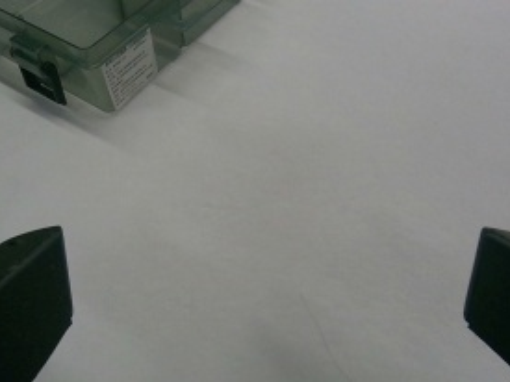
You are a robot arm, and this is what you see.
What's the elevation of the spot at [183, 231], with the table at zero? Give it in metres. 0.000 m.
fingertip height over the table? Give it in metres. 0.056 m.
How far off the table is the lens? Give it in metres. 0.158 m.
